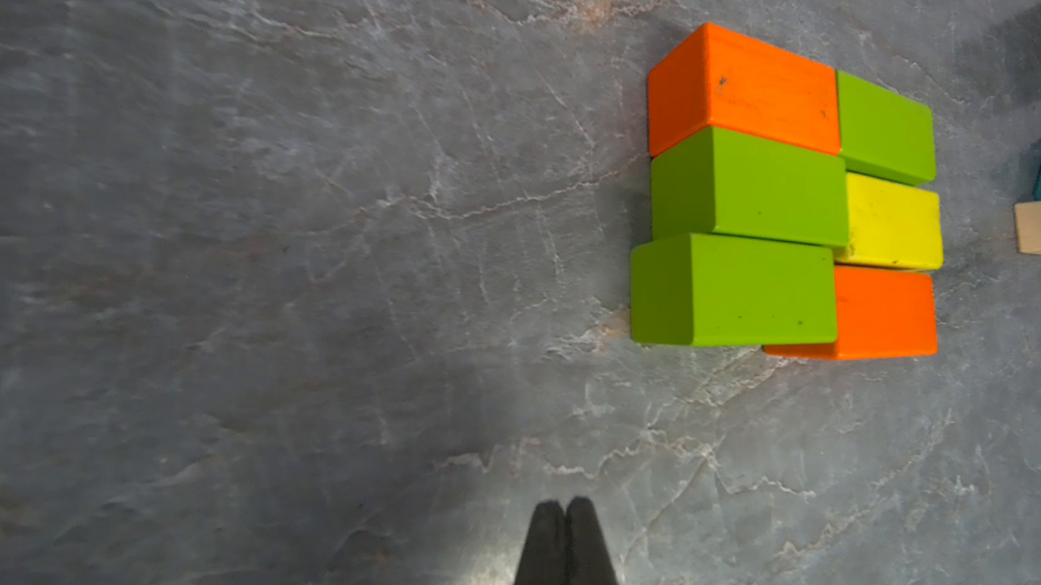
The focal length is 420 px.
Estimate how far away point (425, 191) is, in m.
0.117
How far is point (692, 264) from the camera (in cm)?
11.5
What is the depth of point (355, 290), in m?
0.108
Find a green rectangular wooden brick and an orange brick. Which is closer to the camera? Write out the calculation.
Green rectangular wooden brick: at (886, 125), depth ≈ 15.8 cm
Orange brick: at (728, 81), depth ≈ 12.6 cm
Compare the depths: 12.6 < 15.8
Answer: orange brick
